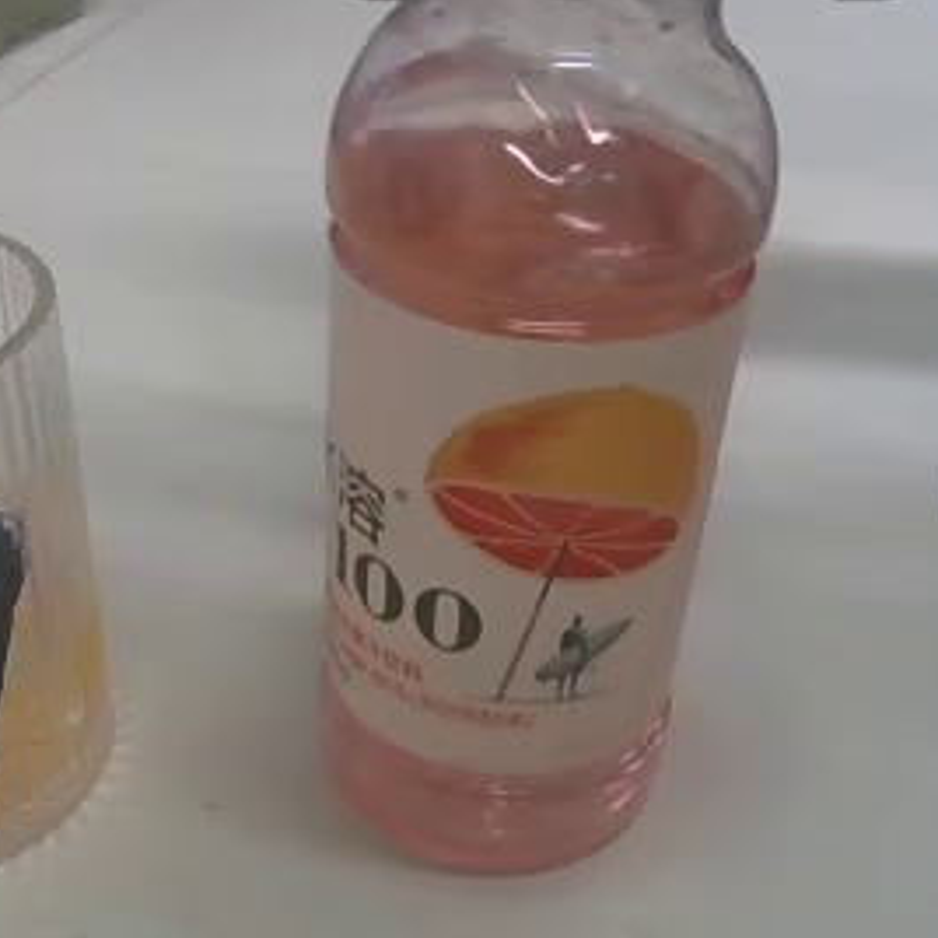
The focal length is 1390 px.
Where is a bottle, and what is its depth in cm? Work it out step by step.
Pixel: (551, 145)
Opposite edges: (333, 218), (767, 221)
Span in pixels = √((767 − 333)² + (221 − 218)²) = 434 px
Real span ≈ 5.9 cm
Depth = focal length × real span ÷ span in pixels = 1390 × 5.9 ÷ 434 = 18.9 cm
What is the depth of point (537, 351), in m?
0.19
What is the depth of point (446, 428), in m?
0.19
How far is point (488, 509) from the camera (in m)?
0.20
